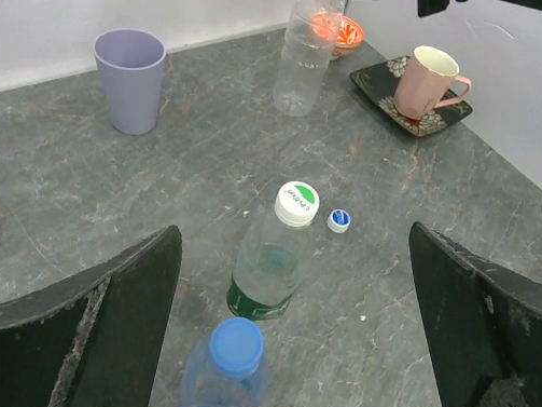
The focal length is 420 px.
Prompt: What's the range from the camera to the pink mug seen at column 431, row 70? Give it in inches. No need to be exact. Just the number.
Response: 27

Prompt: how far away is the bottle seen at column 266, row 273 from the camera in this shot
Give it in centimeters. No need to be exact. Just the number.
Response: 36

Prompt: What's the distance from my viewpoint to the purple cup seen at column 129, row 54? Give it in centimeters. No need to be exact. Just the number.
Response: 58

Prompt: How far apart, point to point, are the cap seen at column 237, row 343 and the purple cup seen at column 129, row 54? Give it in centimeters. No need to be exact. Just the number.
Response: 47

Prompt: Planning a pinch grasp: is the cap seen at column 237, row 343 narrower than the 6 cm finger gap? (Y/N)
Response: Y

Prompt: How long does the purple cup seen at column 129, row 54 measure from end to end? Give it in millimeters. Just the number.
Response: 142

